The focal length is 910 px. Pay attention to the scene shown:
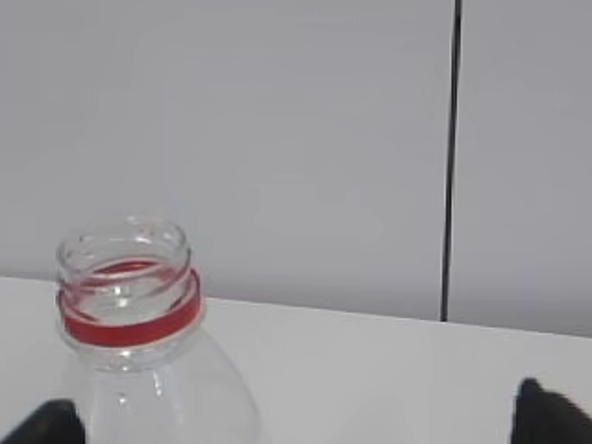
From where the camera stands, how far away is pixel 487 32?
0.502m

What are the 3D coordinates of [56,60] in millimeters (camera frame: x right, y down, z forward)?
(-151, -102, 580)

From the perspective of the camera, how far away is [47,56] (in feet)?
1.904

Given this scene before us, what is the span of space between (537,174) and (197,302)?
37.5 centimetres

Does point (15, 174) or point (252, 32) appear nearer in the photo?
point (252, 32)

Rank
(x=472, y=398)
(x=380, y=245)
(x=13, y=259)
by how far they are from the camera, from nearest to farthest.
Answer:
(x=472, y=398), (x=380, y=245), (x=13, y=259)

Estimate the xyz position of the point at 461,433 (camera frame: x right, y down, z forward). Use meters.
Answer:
(0.088, 0.113, 0.480)

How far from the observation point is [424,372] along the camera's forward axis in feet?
1.740

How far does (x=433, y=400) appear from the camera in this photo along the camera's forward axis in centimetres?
50.7

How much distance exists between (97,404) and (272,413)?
0.317 metres

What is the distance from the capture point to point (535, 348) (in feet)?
1.790

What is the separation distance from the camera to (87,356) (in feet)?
0.630

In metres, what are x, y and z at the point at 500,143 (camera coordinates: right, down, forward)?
(0.119, -0.046, 0.530)

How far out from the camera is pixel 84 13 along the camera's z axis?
560 millimetres

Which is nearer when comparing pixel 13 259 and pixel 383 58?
pixel 383 58

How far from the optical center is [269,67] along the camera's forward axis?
0.544m

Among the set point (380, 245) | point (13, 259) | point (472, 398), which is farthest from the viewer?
point (13, 259)

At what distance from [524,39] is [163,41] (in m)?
0.212

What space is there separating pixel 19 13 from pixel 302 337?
267mm

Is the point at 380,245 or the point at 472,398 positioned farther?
the point at 380,245

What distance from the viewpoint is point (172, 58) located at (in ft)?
1.831

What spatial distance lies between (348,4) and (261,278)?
0.647 feet
